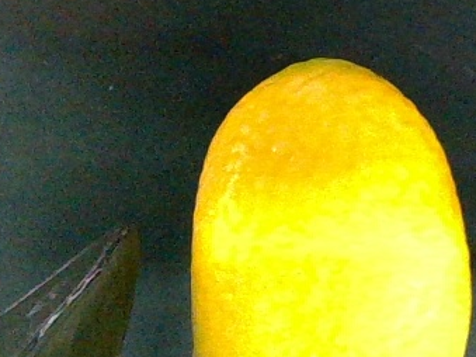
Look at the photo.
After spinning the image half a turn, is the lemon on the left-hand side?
Yes
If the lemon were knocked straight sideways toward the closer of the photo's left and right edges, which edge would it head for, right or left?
Right
